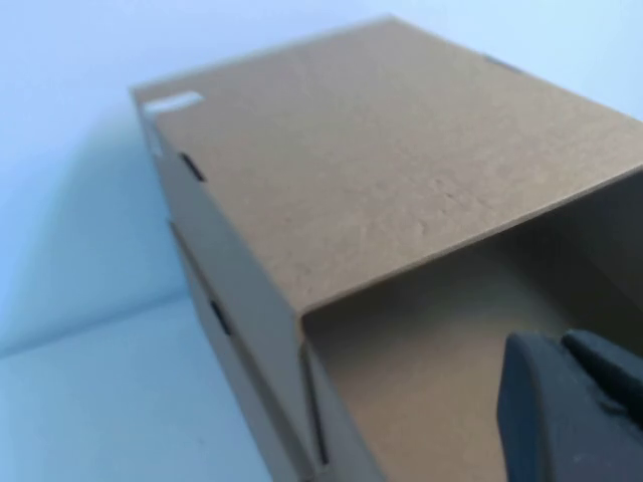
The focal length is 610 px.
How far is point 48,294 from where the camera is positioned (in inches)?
18.74

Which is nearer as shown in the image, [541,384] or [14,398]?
[541,384]

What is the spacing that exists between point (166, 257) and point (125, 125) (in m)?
0.12

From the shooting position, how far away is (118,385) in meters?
0.46

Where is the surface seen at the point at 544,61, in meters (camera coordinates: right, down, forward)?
(0.190, -0.155, 0.508)

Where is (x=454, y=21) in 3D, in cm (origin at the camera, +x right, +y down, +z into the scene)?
(10.4, -16.9, 45.6)

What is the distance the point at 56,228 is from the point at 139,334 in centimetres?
11.0

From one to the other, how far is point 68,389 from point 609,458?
1.484 feet

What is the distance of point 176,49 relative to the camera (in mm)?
401

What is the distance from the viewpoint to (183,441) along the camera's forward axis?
0.41 metres

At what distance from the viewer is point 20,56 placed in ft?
1.22

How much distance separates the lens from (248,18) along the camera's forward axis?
40.5 centimetres

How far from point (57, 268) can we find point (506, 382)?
1.380 ft

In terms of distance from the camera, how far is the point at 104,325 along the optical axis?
51.4 centimetres

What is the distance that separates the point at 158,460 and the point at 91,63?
26.0cm

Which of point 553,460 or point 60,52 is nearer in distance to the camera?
point 553,460

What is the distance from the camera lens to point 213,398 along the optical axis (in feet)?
1.45

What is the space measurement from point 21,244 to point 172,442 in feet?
0.59

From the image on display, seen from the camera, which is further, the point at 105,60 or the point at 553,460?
the point at 105,60

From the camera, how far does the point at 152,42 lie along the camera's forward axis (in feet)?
1.29

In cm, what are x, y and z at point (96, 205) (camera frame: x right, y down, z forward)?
(-15.9, -3.2, 44.7)
